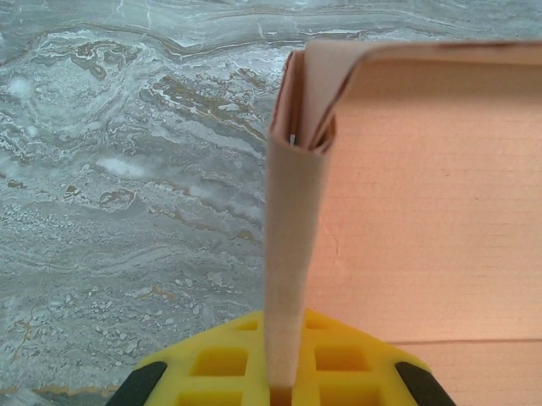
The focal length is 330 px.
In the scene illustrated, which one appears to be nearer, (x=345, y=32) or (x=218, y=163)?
(x=218, y=163)

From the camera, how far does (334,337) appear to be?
0.07 metres

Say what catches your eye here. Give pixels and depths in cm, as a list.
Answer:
- paper box (423,211): 9.1 cm

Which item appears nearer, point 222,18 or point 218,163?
point 218,163

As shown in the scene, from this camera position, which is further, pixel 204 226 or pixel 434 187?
pixel 204 226

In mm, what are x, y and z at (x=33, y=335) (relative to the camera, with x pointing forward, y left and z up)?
(172, 127, -69)

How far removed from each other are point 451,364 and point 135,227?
182 mm

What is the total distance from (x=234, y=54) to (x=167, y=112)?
9.3 centimetres

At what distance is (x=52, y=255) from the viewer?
19.4 cm

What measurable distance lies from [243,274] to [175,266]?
0.04 m

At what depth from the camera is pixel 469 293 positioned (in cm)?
10.6

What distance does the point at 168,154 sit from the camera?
0.791 ft

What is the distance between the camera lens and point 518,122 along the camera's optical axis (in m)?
0.08

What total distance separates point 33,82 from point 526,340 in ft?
1.12

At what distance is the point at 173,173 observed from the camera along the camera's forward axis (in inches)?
9.19

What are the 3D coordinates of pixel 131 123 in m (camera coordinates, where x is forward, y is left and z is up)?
(0.250, 0.108, 0.060)

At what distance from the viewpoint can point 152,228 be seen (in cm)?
21.1

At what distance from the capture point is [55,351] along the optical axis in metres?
0.17
